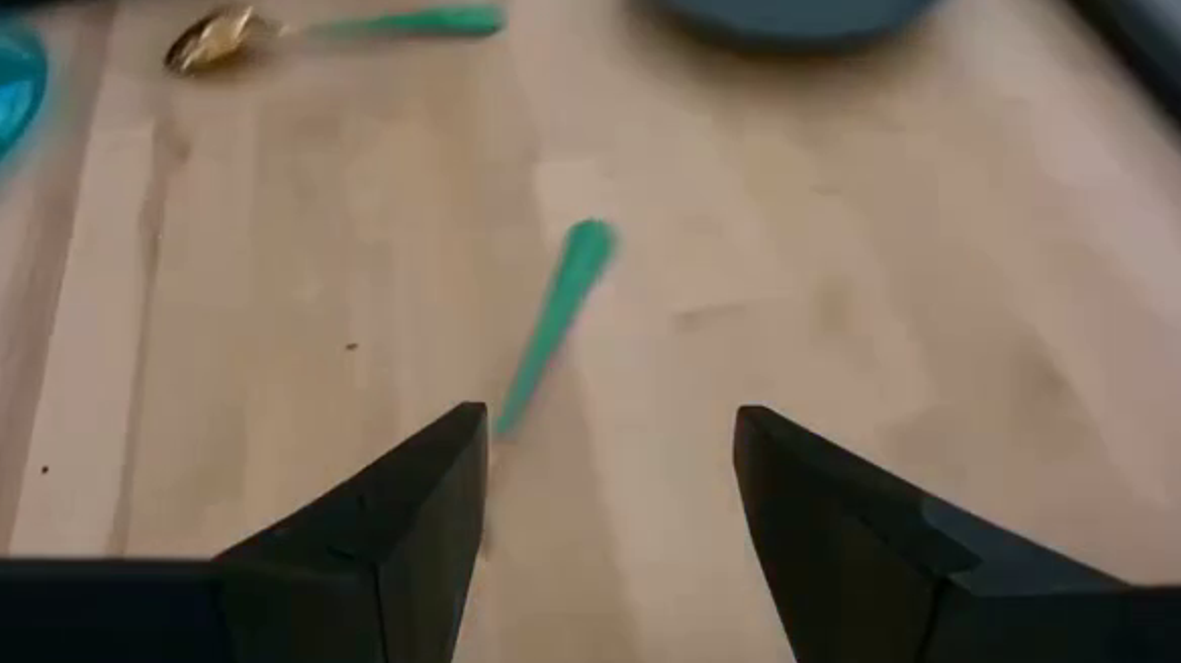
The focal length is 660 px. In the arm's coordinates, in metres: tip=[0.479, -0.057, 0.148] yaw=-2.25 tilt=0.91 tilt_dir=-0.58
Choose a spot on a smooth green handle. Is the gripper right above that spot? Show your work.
Smooth green handle: at (593, 241)
Going straight down, the gripper lands at: (632, 575)
Error right in the picture ≈ -0.010 m
Error up in the picture ≈ 0.143 m
Picture right, in the arm's axes = (cos(yaw), sin(yaw)) = (cos(-2.25), sin(-2.25)) = (-0.628, -0.778)
Picture up, in the arm's axes = (-sin(yaw), cos(yaw)) = (0.778, -0.628)
Move = error right × picture right + error up × picture up = -0.010 × (-0.628, -0.778) + 0.143 × (0.778, -0.628) = (0.118, -0.082) m
Target = tip + move = (0.479, -0.057) + (0.118, -0.082) = (0.597, -0.139) m
Distance to move = √(0.118² + (-0.082)²) = 0.144 m
Lined up (within 0.02 m)? 0.144 ≥ 0.02, so no
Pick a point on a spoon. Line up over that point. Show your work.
Spoon: at (233, 29)
Going straight down, the gripper lands at: (632, 575)
Error right in the picture ≈ -0.212 m
Error up in the picture ≈ 0.295 m
Picture right, in the arm's axes = (cos(yaw), sin(yaw)) = (cos(-2.25), sin(-2.25)) = (-0.628, -0.778)
Picture up, in the arm's axes = (-sin(yaw), cos(yaw)) = (0.778, -0.628)
Move = error right × picture right + error up × picture up = -0.212 × (-0.628, -0.778) + 0.295 × (0.778, -0.628) = (0.363, -0.020) m
Target = tip + move = (0.479, -0.057) + (0.363, -0.020) = (0.842, -0.077) m
Distance to move = √(0.363² + (-0.020)²) = 0.364 m
Lined up already (within 0.02 m)? 0.364 ≥ 0.02, so no
